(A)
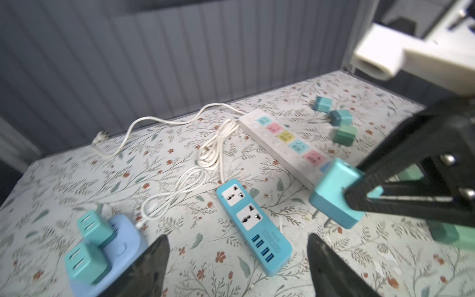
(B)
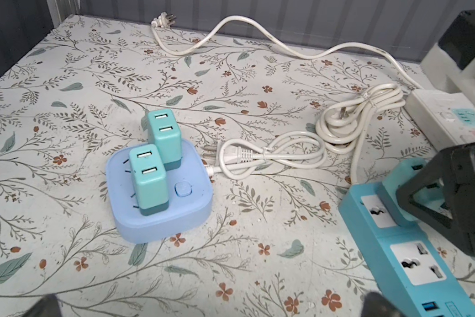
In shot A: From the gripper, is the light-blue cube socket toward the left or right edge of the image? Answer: Right
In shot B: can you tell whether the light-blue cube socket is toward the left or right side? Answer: Left
